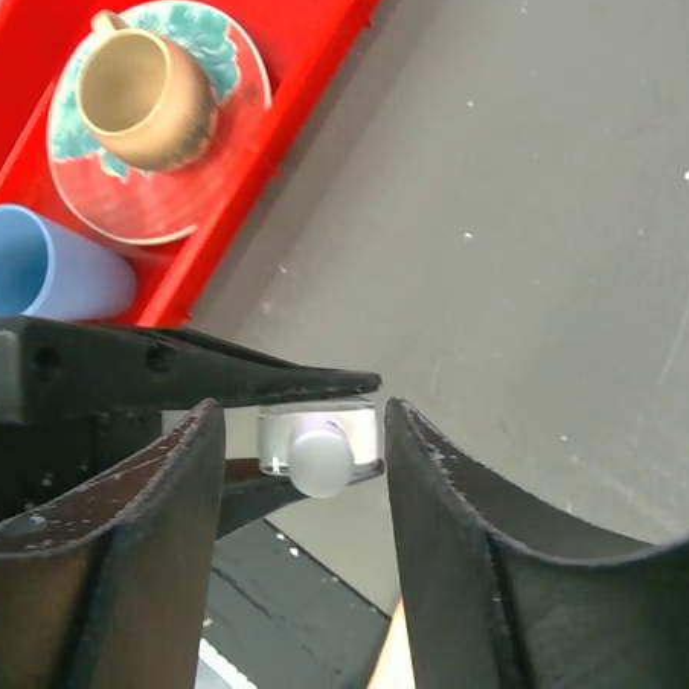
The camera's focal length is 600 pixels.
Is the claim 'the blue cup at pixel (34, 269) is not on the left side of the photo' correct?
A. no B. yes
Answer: A. no
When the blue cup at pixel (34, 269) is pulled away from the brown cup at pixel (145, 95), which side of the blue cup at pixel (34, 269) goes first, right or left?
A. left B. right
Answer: A. left
